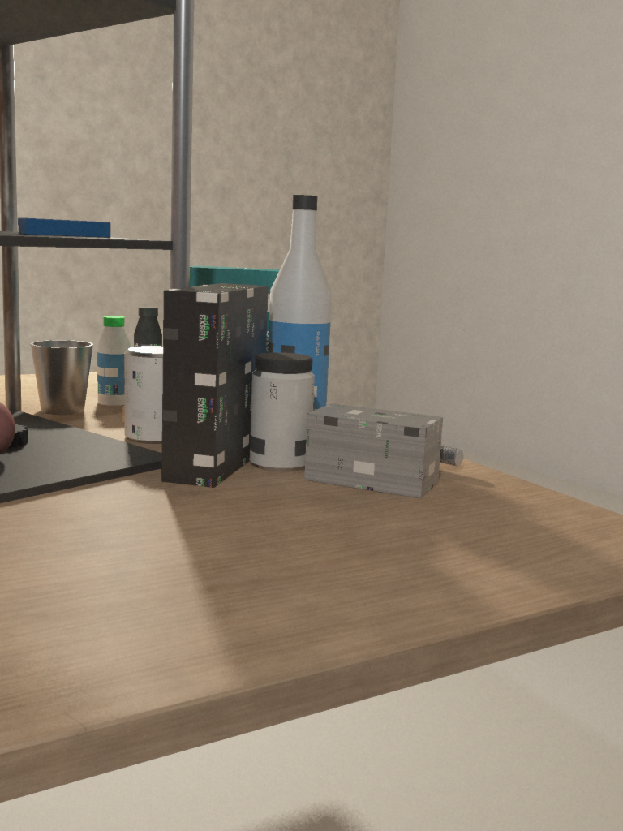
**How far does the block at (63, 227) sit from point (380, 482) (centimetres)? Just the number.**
42.2

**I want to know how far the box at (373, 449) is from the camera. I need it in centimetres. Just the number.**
89.6

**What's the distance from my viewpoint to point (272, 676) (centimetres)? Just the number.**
51.7

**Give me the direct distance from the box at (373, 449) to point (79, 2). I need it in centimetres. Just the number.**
52.5

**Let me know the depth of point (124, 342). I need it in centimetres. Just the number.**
126.9

